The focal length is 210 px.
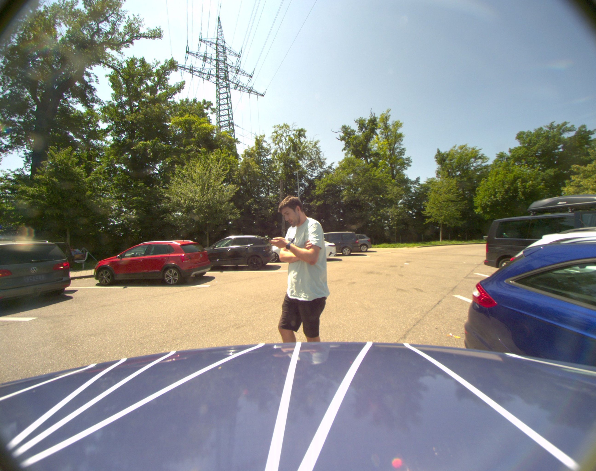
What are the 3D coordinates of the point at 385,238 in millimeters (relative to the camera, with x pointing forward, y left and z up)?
(34521, -14223, -140)

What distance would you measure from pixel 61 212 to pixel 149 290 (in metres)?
9.98

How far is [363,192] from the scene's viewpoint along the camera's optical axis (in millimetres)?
31217

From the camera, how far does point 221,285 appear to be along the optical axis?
7.35 metres

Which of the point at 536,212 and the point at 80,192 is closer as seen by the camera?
the point at 536,212

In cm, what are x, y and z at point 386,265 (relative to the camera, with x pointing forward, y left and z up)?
(1077, -449, -140)

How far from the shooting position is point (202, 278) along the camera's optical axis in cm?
820

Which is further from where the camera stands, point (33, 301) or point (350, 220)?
point (350, 220)

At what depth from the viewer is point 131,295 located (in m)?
6.38

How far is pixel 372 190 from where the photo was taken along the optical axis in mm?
29474

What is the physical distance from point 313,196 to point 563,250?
80.4ft

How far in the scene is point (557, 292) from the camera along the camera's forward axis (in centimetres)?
136

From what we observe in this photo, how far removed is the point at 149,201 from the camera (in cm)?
2089

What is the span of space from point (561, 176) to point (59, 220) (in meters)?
78.6

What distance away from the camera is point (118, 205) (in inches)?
835

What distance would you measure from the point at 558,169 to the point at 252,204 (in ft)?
210

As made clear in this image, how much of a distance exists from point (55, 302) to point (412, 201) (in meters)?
40.4

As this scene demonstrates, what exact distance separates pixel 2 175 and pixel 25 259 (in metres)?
23.0

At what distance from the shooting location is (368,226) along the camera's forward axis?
93.9ft

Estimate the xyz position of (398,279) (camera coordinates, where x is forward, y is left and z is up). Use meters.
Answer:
(7.36, -3.49, -1.47)

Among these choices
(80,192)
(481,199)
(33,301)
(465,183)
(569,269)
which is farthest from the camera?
(465,183)

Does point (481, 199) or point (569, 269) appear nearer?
point (569, 269)

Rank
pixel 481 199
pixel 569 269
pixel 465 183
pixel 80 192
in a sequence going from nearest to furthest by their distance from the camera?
1. pixel 569 269
2. pixel 80 192
3. pixel 481 199
4. pixel 465 183
